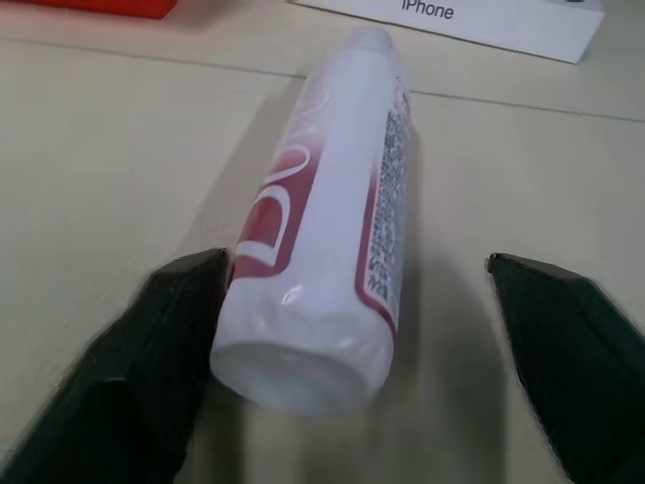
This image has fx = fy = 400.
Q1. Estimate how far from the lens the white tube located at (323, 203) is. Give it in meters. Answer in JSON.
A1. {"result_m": 0.086}

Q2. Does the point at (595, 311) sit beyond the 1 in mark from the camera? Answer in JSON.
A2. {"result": true}

